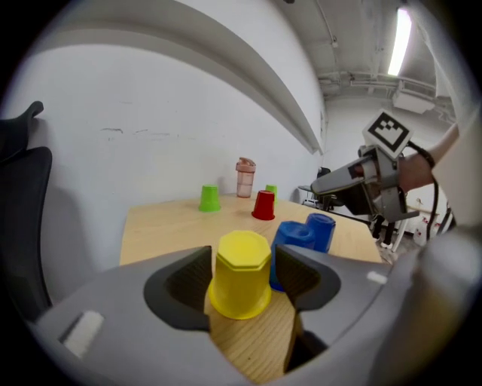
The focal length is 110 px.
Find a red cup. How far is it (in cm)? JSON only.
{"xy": [263, 211], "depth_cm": 31.2}
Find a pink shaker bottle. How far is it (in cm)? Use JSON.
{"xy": [245, 166], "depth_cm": 48.6}
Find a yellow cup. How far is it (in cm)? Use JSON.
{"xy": [246, 275], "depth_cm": 7.0}
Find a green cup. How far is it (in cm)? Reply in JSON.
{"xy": [209, 197], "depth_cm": 32.9}
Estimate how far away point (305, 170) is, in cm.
171.0
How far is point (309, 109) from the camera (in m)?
1.078
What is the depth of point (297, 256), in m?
0.064
